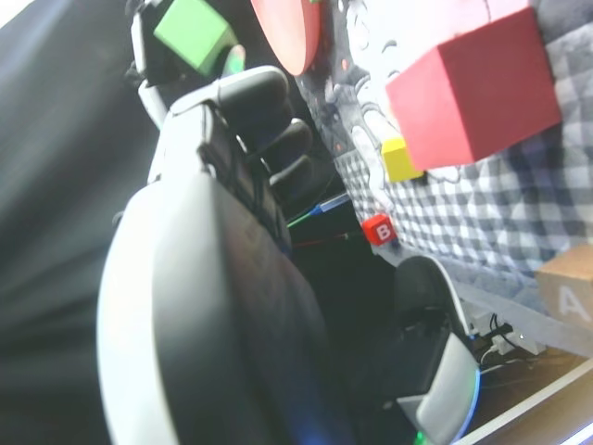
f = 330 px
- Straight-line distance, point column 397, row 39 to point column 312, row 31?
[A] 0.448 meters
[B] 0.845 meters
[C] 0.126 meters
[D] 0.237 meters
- C
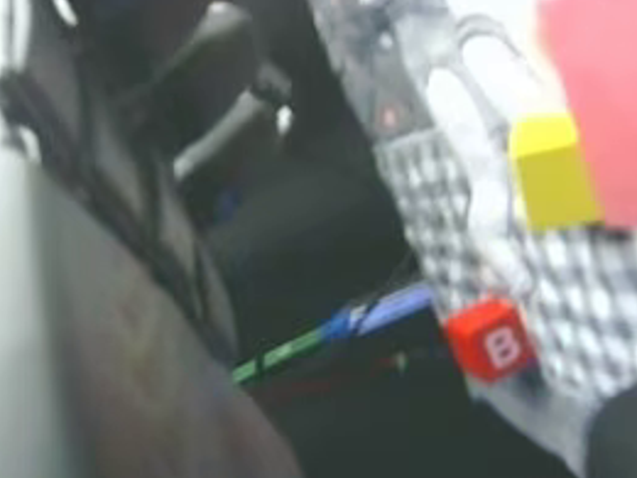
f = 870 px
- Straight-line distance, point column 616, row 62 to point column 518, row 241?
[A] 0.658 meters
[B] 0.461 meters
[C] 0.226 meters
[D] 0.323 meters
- C
